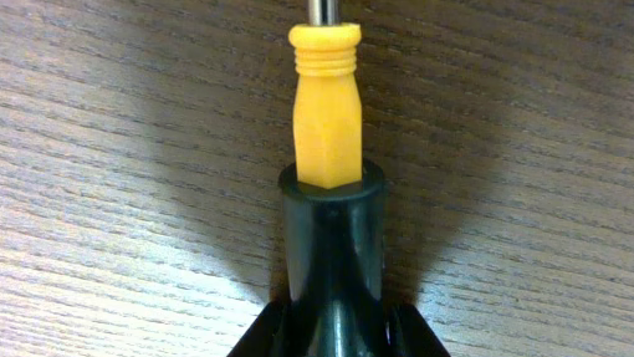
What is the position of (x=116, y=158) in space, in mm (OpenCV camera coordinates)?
(-40, -4, 83)

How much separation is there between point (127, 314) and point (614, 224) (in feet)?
0.374

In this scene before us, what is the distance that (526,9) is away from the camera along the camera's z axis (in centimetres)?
6.4

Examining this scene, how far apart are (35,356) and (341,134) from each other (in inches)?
4.18

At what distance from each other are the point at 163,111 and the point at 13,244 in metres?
0.051

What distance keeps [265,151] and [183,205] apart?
22 mm

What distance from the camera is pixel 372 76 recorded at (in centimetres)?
7.1

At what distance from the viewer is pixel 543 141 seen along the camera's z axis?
0.074 meters

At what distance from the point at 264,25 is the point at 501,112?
0.045 m

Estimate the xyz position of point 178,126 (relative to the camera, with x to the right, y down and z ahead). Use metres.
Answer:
(-0.026, -0.010, 0.079)

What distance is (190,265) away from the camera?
0.094m

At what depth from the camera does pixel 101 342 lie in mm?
107

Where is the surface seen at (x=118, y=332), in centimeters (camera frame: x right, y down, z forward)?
(-5.0, 3.9, 10.5)

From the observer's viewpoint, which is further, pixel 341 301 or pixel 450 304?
pixel 450 304

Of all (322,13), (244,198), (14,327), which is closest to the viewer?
(322,13)

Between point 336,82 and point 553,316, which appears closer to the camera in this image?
point 336,82

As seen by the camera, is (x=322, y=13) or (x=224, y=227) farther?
(x=224, y=227)

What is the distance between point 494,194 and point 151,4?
0.072 metres

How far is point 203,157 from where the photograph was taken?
0.267 ft

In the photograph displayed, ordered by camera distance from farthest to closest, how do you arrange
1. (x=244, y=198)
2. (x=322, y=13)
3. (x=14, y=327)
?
(x=14, y=327)
(x=244, y=198)
(x=322, y=13)

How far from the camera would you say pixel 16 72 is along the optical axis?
7.7 centimetres

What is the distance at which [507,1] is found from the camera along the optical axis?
64 millimetres

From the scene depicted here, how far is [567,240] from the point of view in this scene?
3.27 inches
